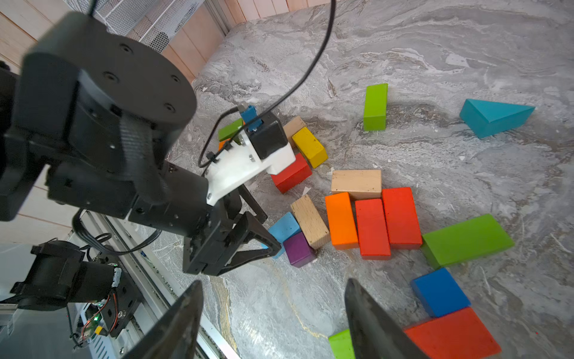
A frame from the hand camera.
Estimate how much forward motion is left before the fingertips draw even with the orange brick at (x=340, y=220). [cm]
13.5 cm in the pointing direction.

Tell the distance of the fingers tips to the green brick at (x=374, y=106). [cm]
My estimate: 28.9 cm.

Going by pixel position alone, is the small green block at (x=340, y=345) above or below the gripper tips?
In the picture, the small green block at (x=340, y=345) is below the gripper tips.

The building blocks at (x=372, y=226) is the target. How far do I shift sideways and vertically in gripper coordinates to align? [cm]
In the gripper frame, pointing the fingers straight at the building blocks at (x=372, y=226) calls for a shift of 10.8 cm to the right and 6.0 cm down.

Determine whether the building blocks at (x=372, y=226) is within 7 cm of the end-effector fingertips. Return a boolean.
false

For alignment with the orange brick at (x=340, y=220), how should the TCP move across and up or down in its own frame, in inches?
The alignment correction needed for the orange brick at (x=340, y=220) in the tool frame is 3.1 in to the right and 2.6 in down.

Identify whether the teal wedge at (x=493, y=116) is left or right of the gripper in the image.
Right for the teal wedge at (x=493, y=116).

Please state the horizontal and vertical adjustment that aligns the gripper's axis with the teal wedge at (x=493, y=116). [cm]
The sideways and vertical offset from the gripper's axis to the teal wedge at (x=493, y=116) is 24.3 cm to the right and 4.4 cm up.

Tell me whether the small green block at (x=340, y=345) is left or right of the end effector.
I'm going with right.

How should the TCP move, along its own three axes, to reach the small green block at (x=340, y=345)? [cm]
Shift 6.3 cm to the right, 13.6 cm down and 4.4 cm forward.

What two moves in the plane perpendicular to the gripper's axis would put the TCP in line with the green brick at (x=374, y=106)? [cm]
The alignment correction needed for the green brick at (x=374, y=106) in the end effector's frame is 14.4 cm to the right and 4.2 cm up.

